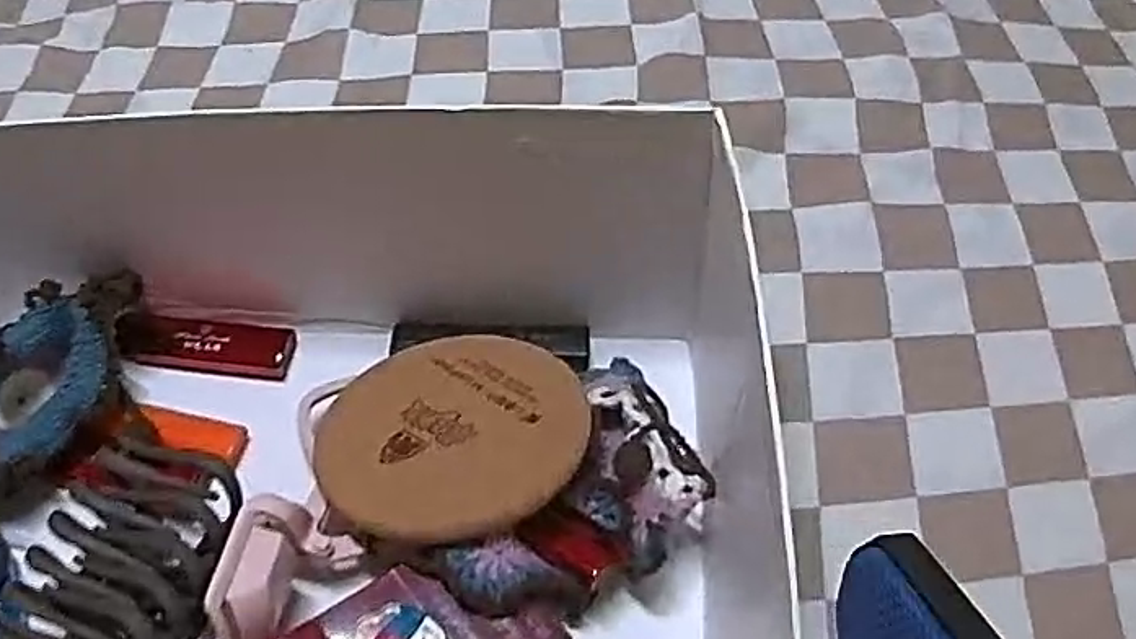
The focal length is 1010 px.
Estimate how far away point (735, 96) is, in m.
0.495
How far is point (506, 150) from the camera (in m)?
0.341
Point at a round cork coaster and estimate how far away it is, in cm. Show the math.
Position in the image: (450, 439)
Endpoints: (320, 488), (583, 393)
Apparent size = √((583 − 320)² + (488 − 393)²) = 280 px
Actual size ≈ 9.7 cm
Distance = focal length × actual size / apparent size = 1010 × 9.7 / 280 = 35.0 cm
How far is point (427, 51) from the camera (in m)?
0.543
